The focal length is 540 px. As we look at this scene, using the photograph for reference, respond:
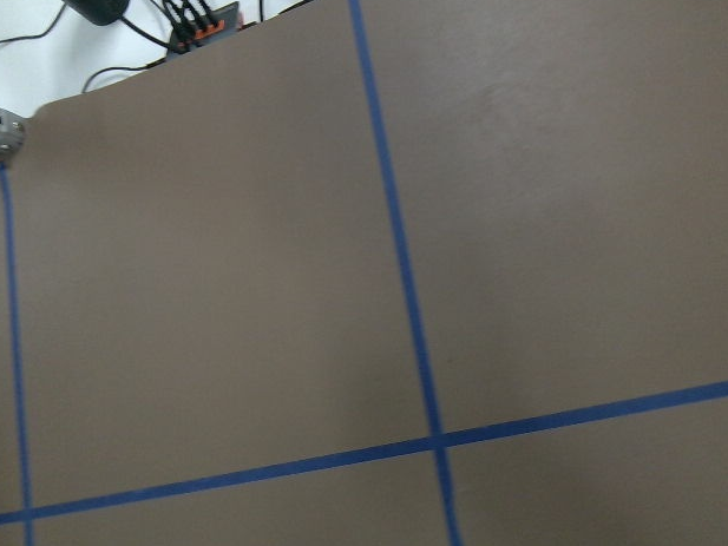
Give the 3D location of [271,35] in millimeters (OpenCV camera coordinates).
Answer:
(-81, -209, 478)

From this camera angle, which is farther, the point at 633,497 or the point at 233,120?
the point at 233,120

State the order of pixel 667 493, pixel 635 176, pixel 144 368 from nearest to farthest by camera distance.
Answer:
pixel 667 493 → pixel 635 176 → pixel 144 368

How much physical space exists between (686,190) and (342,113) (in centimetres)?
26.9

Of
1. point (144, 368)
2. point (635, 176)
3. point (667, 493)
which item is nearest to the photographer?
point (667, 493)

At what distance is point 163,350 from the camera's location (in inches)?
17.91

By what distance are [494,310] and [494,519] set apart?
0.488ft

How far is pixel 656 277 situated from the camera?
390 mm

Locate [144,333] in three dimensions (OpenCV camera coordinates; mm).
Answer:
(-186, 51, 461)

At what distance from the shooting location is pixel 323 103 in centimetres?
45.9

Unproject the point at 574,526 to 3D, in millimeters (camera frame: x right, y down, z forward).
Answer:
(145, 176, 377)

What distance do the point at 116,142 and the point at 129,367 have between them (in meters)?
0.203

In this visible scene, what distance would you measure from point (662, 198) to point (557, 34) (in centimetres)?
15.2

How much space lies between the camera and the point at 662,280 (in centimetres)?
38.9

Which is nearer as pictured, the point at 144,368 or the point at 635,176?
the point at 635,176

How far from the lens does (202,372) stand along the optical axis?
0.446 metres

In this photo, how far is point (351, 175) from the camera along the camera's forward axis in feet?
1.461

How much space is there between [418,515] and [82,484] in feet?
0.917

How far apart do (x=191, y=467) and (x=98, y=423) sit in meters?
0.092

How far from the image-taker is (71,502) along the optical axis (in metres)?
0.451

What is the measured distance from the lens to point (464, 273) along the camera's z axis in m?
0.416

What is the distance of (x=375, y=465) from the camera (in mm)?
409
